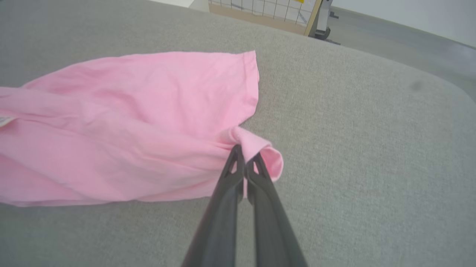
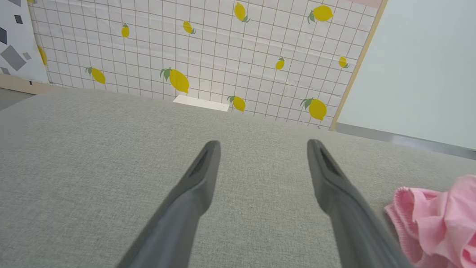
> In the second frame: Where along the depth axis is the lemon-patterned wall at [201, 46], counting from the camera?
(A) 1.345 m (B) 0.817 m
(B) 0.817 m
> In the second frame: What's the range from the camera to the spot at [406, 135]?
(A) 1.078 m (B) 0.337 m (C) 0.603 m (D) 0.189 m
(A) 1.078 m
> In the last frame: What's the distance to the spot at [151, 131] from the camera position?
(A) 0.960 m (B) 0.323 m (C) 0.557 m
(B) 0.323 m
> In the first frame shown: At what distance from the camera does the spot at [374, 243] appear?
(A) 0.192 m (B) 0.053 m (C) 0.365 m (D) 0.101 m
(A) 0.192 m
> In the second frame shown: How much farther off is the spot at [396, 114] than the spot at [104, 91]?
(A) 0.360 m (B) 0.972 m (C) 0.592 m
(C) 0.592 m
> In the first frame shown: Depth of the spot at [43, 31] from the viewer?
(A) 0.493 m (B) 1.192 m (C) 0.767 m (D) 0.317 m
(D) 0.317 m
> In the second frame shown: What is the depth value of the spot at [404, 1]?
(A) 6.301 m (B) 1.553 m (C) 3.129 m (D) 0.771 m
(D) 0.771 m
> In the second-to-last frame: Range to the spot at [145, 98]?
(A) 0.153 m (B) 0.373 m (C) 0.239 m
(C) 0.239 m
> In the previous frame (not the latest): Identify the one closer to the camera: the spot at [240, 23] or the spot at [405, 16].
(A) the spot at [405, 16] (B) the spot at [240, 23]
(B) the spot at [240, 23]
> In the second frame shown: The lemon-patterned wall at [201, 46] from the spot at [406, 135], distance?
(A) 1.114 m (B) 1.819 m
(A) 1.114 m
